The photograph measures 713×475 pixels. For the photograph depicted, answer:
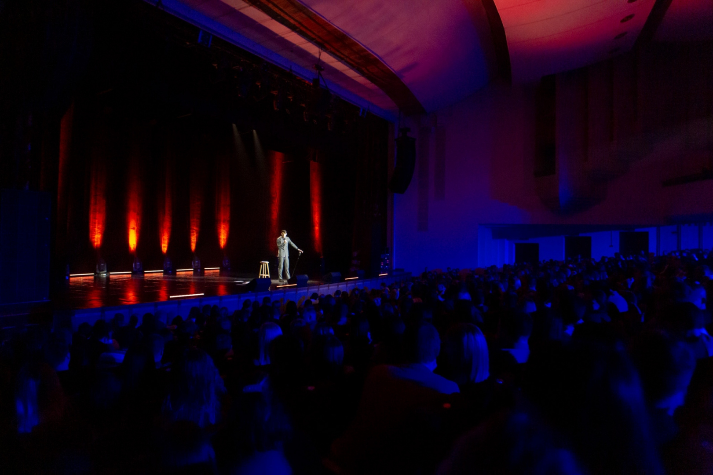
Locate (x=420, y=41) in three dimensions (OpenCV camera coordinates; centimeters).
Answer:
(152, -468, 1049)

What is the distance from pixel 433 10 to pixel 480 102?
20.8 feet

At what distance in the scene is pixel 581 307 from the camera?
3344 mm

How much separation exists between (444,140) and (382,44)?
606cm

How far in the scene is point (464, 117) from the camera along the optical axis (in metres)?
15.4

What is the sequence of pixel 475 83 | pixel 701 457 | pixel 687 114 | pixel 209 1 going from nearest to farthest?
pixel 701 457 → pixel 209 1 → pixel 687 114 → pixel 475 83

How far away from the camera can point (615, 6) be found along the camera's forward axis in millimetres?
9078

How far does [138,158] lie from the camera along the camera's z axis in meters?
13.3

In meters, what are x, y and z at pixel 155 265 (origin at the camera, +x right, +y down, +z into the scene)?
(-6.46, 0.90, 14.17)

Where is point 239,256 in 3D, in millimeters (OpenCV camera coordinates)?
(-4156, 662, 15570)

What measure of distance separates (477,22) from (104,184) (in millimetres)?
10801

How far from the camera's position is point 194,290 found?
31.9ft

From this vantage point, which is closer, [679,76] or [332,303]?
[332,303]

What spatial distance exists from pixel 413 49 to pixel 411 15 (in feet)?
4.66

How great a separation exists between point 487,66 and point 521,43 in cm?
263

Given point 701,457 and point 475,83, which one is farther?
point 475,83

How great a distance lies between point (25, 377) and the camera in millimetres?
2072

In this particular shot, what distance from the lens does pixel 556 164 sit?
12562 mm

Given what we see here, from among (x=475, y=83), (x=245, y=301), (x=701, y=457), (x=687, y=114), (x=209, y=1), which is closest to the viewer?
(x=701, y=457)

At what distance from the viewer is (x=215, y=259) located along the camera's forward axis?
15609 mm

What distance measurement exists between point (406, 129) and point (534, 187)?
4486 mm

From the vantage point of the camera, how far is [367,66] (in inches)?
456

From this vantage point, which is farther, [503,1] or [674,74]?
[674,74]
